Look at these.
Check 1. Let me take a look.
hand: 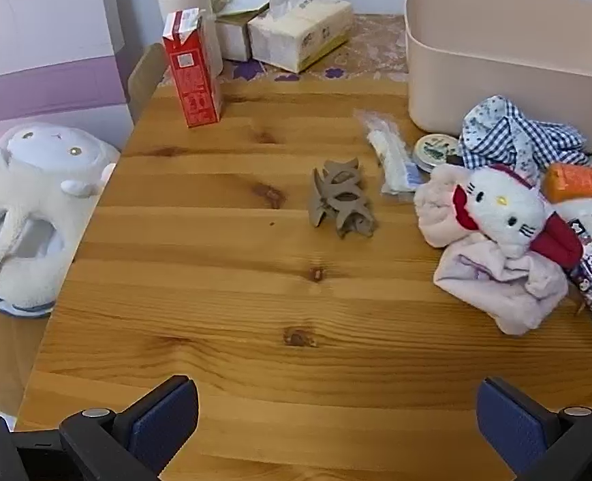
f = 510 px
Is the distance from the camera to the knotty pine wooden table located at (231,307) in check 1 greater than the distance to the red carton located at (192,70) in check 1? no
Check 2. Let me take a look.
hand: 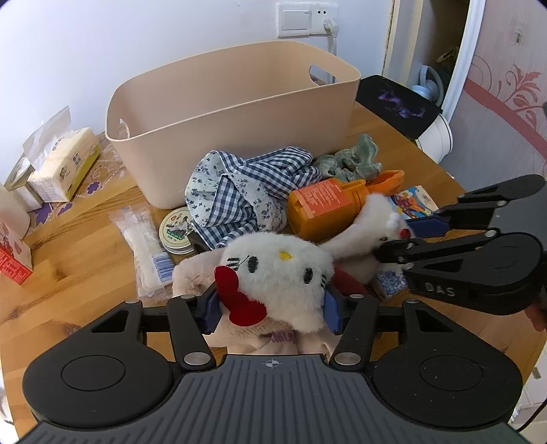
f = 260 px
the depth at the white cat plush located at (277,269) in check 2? 121 millimeters
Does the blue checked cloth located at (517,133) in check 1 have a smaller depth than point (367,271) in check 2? no
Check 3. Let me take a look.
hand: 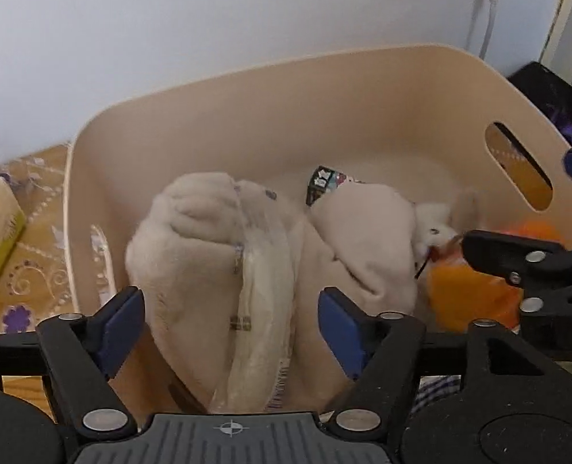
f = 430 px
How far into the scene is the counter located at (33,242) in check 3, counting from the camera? 310 millimeters
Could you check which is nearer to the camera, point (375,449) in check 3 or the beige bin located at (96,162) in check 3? point (375,449) in check 3
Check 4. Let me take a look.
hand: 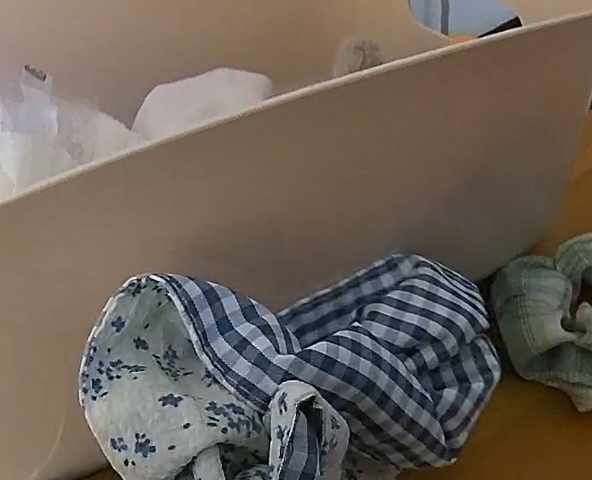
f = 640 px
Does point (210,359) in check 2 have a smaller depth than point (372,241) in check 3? yes
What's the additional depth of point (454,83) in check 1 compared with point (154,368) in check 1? 69 millimeters
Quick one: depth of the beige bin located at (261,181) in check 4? 141 millimeters
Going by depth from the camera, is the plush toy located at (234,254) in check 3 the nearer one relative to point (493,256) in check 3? no
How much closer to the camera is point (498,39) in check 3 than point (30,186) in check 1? 94 millimeters
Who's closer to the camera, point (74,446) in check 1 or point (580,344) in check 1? point (74,446) in check 1
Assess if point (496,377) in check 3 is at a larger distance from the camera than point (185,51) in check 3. no
